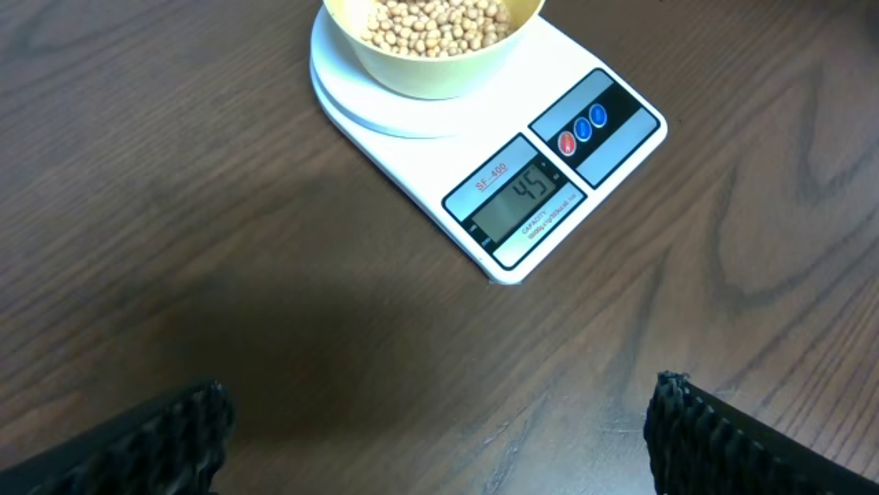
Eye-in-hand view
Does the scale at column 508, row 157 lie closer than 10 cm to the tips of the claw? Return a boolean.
False

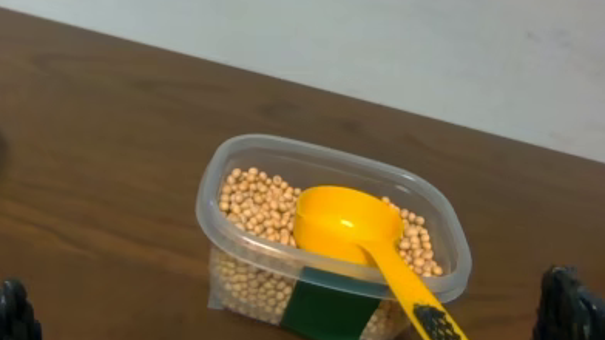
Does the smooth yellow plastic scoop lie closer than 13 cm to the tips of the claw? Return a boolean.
False

